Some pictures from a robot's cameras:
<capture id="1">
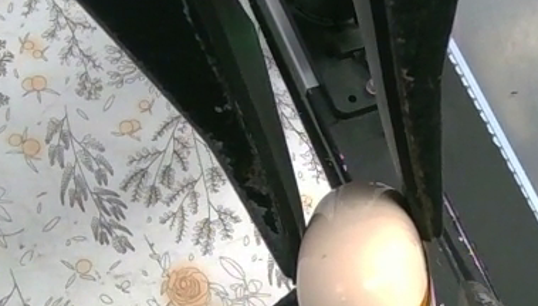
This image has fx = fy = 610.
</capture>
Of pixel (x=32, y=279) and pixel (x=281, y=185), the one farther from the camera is pixel (x=32, y=279).
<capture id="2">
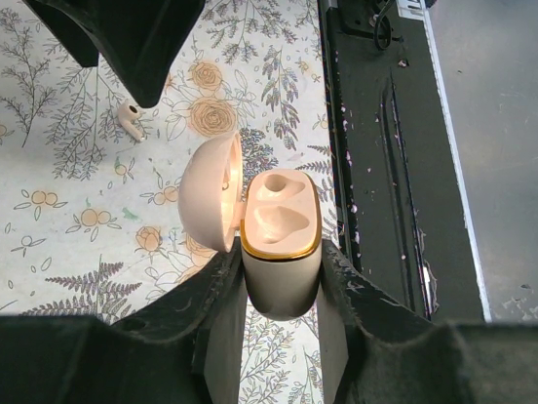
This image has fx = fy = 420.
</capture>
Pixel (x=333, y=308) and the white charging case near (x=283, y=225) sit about four centimetres from each other.
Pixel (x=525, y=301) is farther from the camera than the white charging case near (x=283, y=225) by twenty-seven centimetres.
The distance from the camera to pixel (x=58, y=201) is thirty centimetres.
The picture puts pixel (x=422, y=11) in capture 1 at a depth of nine centimetres.
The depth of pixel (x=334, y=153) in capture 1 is forty-five centimetres.
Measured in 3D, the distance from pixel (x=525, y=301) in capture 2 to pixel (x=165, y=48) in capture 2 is thirty-nine centimetres.
